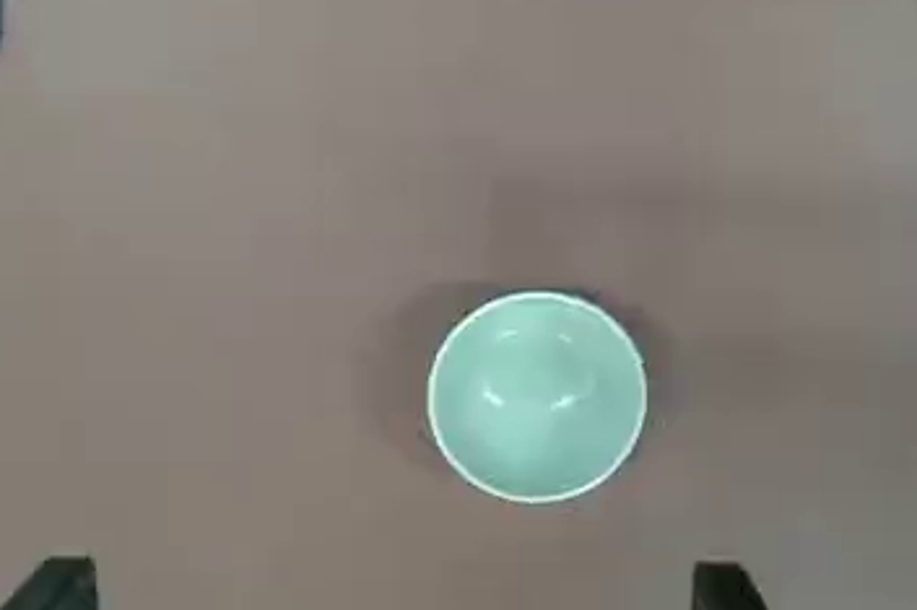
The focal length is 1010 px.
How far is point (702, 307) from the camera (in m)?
0.602
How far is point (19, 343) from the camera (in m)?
0.610
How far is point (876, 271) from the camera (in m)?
0.598
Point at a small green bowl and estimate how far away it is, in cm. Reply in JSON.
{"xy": [539, 375], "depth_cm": 59.1}
